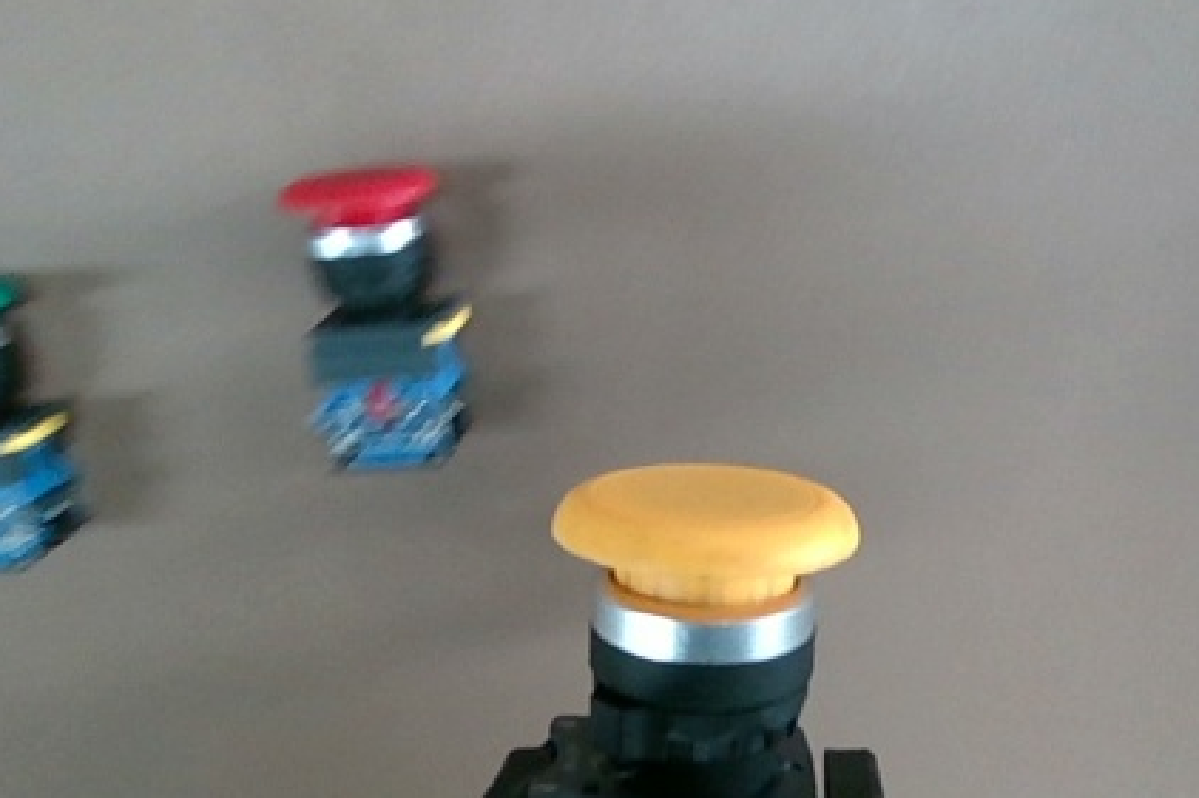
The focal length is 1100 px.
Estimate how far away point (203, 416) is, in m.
0.326
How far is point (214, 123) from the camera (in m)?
0.301
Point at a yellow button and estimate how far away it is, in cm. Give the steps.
Position in the image: (708, 535)
Edges: (555, 535), (856, 535)
Apparent span = 856 − 555 = 301 px
Real span ≈ 4.3 cm
Distance from the camera = focal length × real span / apparent span = 1100 × 4.3 / 301 = 15.7 cm
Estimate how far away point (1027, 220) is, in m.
0.315
